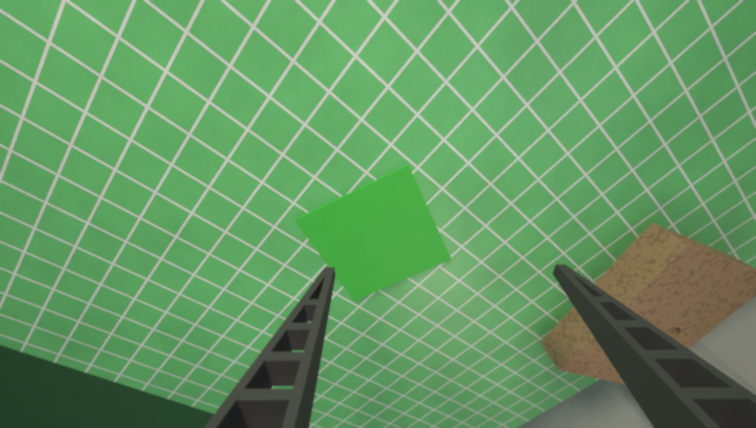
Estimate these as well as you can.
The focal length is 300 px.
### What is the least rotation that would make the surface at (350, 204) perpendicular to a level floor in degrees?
approx. 90°

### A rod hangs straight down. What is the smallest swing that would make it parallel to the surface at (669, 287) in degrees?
approx. 90°

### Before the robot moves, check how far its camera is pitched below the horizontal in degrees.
approx. 61°

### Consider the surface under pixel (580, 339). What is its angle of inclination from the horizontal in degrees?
approx. 89°

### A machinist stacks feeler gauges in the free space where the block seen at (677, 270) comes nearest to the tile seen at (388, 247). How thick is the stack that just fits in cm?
approx. 11.9 centimeters

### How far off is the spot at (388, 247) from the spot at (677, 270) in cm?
approx. 18.7 centimeters

